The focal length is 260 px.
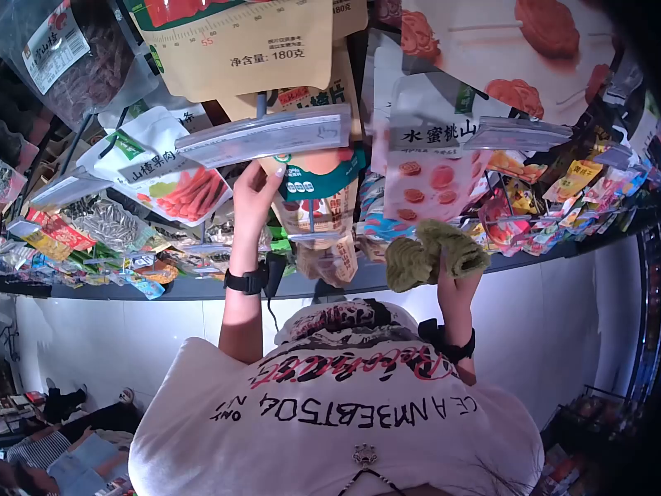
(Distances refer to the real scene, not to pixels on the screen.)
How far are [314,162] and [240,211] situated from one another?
122mm

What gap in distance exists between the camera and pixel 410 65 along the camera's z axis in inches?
7.77

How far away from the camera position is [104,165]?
0.700ft

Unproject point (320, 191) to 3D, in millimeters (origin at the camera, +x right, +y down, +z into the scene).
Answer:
(-14, -86, 382)

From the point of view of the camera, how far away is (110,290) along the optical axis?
1.26m

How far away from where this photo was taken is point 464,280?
28.0 cm

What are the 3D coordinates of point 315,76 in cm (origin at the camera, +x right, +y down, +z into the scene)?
(-0.5, -9.3, 11.6)

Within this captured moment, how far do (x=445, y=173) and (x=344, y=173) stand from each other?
0.497ft

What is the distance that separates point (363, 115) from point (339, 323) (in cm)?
35.0

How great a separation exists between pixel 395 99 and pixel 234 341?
1.246ft

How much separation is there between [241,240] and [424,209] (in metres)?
0.26

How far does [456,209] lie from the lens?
1.177 ft

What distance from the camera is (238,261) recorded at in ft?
1.10

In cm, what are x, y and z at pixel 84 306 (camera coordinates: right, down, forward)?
(-196.6, 49.2, 129.8)

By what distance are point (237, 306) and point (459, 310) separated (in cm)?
31.3

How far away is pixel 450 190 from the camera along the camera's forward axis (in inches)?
12.35

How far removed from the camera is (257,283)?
1.179 ft

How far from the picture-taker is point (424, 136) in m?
0.23
